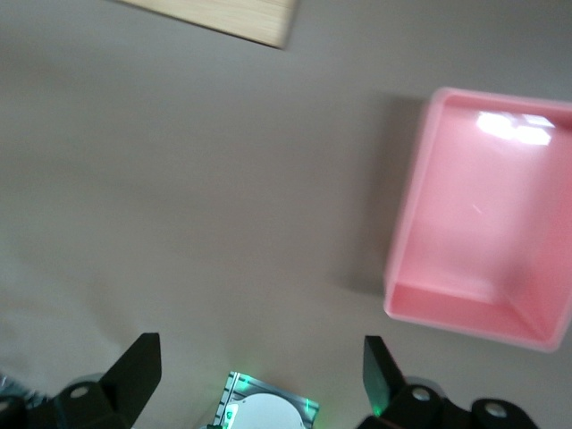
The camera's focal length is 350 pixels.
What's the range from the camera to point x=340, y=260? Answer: Seen from the camera, point x=340, y=260 lies at a depth of 598mm.
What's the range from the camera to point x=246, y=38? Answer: Seen from the camera, point x=246, y=38 lies at a depth of 525mm.
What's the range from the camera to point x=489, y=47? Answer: Seen from the camera, point x=489, y=47 lies at a depth of 484mm.
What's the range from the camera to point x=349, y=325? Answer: Seen from the camera, point x=349, y=325 lies at a depth of 627mm.
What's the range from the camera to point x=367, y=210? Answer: Seen from the camera, point x=367, y=210 lies at a depth of 569mm.
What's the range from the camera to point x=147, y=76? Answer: Seen from the camera, point x=147, y=76 lies at a depth of 568mm.
